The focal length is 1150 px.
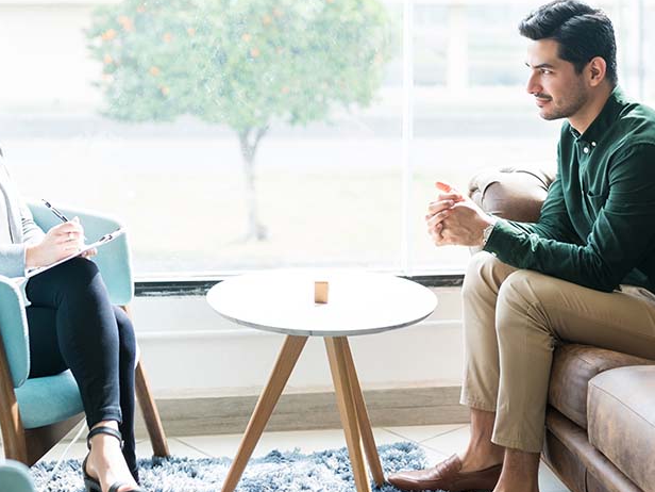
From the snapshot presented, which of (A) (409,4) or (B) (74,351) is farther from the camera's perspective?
(A) (409,4)

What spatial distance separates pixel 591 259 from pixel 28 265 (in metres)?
1.34

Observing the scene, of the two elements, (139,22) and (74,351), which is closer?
(74,351)

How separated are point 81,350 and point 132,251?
1.25 metres

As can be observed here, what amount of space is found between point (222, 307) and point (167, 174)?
1.23 metres

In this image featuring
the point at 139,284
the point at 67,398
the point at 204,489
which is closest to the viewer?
the point at 67,398

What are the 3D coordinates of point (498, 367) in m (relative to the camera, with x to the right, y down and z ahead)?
(0.44, 0.31, 2.97)

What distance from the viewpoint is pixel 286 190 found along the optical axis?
397cm

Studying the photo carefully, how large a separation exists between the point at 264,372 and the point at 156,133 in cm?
87

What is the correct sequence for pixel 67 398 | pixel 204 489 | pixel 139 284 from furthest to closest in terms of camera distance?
pixel 139 284 > pixel 204 489 > pixel 67 398

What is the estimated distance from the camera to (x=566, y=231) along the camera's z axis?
10.3ft

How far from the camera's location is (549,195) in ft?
10.5

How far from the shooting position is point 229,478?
2939mm

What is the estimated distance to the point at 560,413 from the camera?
286 centimetres

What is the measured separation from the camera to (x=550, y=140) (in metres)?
4.04

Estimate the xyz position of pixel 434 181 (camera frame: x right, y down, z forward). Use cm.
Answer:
(37, -22, 397)

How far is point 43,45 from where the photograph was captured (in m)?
3.68

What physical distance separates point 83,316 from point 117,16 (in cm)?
141

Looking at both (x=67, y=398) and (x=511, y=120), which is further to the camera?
(x=511, y=120)

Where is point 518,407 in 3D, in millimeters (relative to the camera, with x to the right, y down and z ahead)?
(458, 386, 2804)

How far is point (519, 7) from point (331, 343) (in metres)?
1.66

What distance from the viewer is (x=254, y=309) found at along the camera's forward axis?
8.99 feet

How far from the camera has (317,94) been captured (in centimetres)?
387
